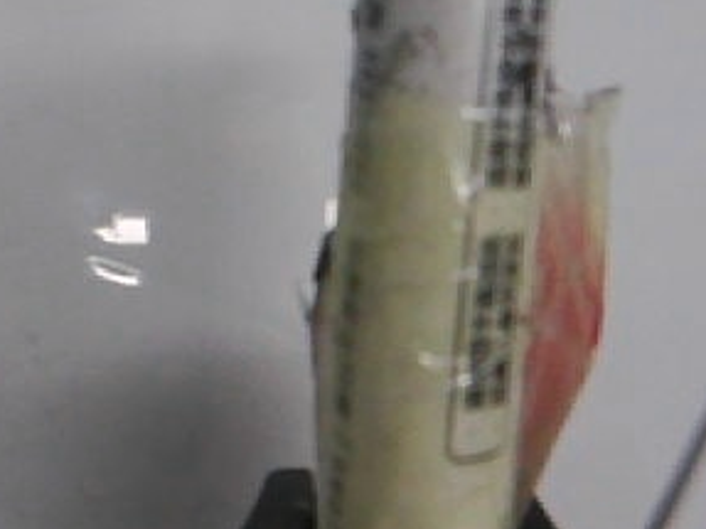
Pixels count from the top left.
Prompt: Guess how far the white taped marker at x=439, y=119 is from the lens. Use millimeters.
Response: 74 mm.

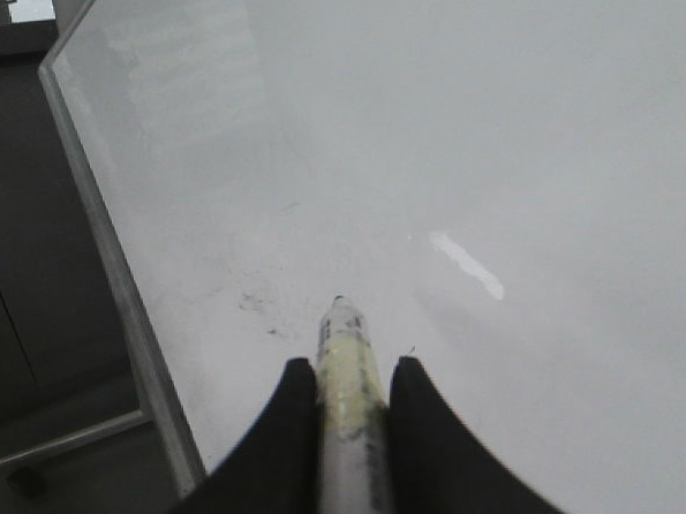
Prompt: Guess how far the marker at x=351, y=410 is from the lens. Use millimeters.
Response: 95 mm.

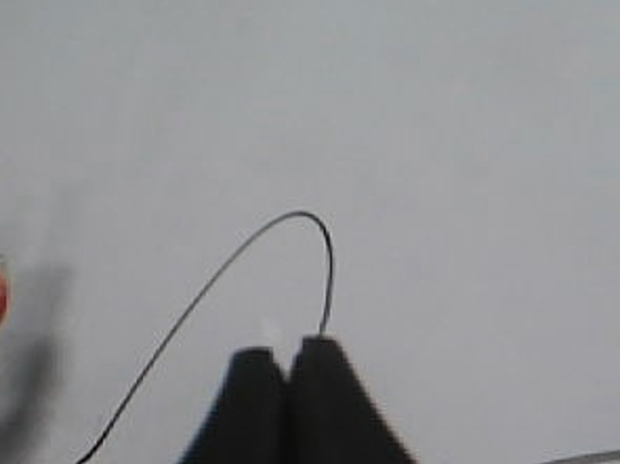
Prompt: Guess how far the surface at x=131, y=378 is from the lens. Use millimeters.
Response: 484 mm.

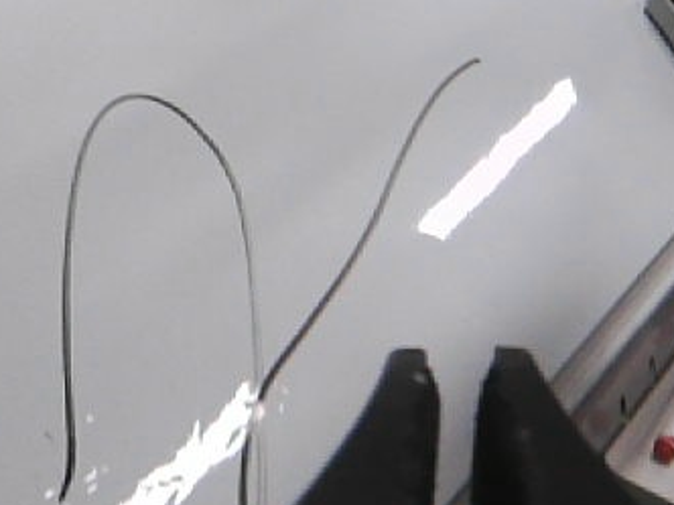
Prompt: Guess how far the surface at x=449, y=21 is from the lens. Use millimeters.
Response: 532 mm.

